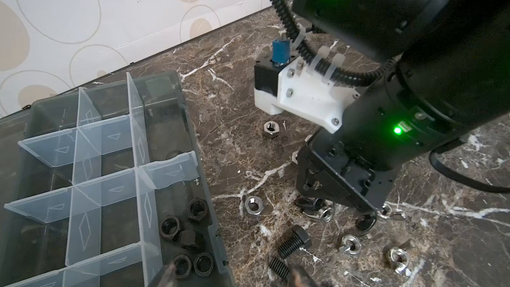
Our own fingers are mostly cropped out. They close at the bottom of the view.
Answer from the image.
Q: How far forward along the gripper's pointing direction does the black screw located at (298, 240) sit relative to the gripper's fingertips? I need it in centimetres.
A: 9.9 centimetres
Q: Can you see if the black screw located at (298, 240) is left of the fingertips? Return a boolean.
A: False
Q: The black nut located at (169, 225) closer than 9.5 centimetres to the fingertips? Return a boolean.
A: False
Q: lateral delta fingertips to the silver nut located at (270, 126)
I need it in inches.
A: 2.3 inches to the right
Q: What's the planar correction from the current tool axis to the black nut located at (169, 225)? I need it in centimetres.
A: 6.9 centimetres to the left, then 8.4 centimetres down
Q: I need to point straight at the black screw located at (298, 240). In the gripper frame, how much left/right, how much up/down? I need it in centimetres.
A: 7.0 centimetres to the right, then 8.5 centimetres down
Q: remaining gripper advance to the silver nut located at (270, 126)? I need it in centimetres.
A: 23.6 centimetres
